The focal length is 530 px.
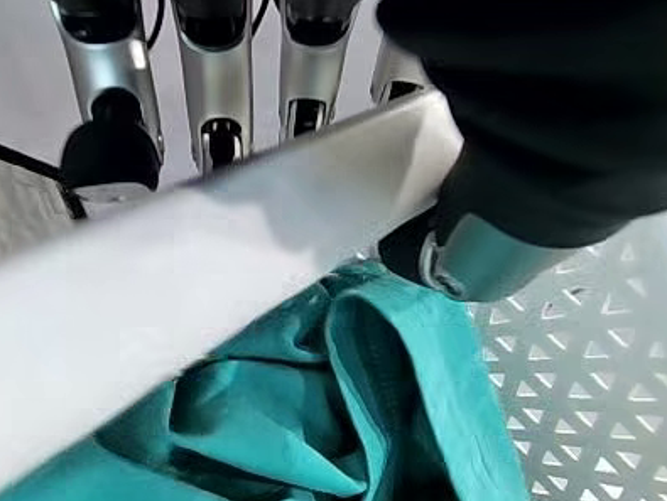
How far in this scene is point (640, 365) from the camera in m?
0.16

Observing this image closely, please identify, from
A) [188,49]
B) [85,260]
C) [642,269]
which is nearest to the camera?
[85,260]

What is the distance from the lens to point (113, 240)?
0.07 m

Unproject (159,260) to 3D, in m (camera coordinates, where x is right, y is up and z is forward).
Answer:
(-0.024, -0.001, 0.072)

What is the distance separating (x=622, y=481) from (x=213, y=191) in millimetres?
168

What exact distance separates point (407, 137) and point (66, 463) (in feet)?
0.30

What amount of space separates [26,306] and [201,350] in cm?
2.6

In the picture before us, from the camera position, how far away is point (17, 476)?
0.06m

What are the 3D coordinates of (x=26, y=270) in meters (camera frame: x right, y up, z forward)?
(-0.038, -0.002, 0.062)

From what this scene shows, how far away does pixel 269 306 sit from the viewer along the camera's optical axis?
85mm

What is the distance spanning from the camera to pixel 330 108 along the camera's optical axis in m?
0.13

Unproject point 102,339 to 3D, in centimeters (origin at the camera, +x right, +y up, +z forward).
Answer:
(-3.1, -1.2, 6.7)

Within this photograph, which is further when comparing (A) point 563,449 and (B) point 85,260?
(A) point 563,449

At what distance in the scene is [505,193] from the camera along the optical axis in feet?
0.28

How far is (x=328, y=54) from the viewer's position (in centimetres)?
11.4

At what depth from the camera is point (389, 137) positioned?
0.325ft

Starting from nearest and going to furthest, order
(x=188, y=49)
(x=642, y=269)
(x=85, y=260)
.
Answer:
(x=85, y=260)
(x=188, y=49)
(x=642, y=269)

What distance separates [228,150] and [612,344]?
129mm

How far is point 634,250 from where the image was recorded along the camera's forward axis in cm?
15.5

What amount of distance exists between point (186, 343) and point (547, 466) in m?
0.16

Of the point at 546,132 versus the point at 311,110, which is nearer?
the point at 546,132

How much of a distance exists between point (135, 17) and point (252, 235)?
5.0cm

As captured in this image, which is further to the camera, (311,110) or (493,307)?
(493,307)
